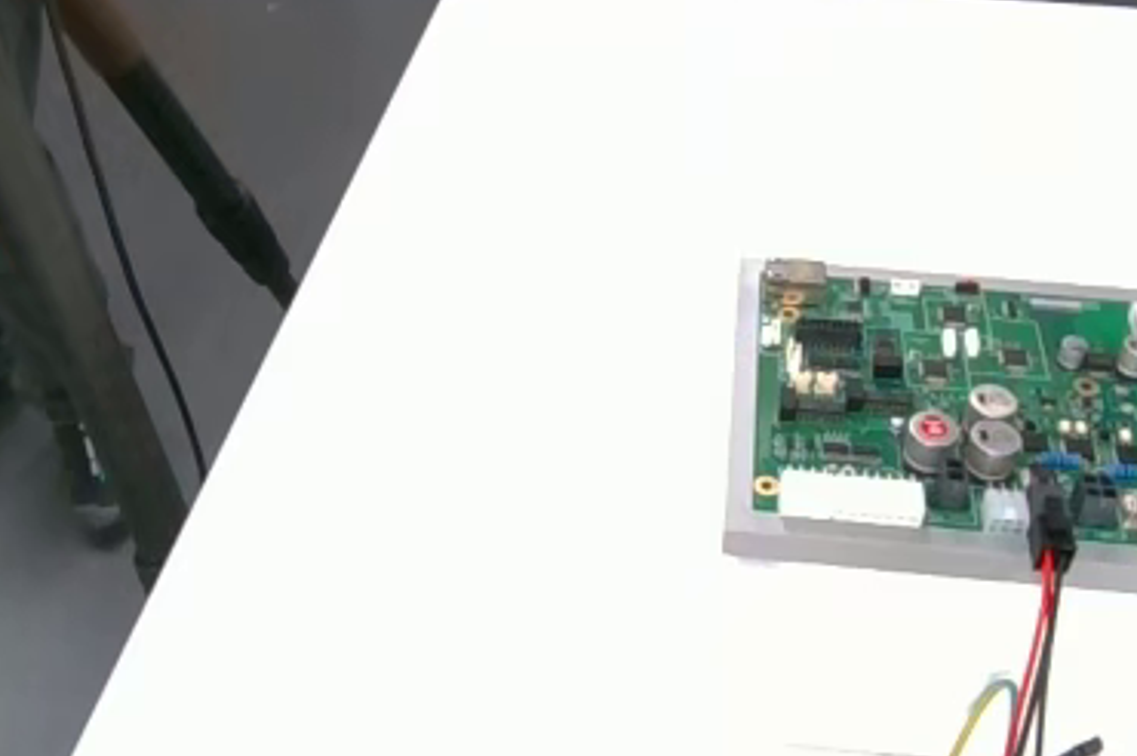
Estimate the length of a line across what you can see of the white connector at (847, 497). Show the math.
True size: about 5.2 cm
Opposite edges: (782, 492), (923, 504)
Apparent size = sqrt((923 - 782)^2 + (504 - 492)^2) = 142 px
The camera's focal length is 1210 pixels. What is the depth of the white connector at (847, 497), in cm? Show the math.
Depth = focal length * true size / apparent size = 1210 * 5.2 / 142 = 44.3 cm
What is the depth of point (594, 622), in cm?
59.0
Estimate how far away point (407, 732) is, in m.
0.544
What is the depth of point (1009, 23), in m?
1.040
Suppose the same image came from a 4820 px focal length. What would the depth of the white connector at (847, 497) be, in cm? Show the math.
Depth = focal length * true size / apparent size = 4820 * 5.2 / 142 = 176.5 cm
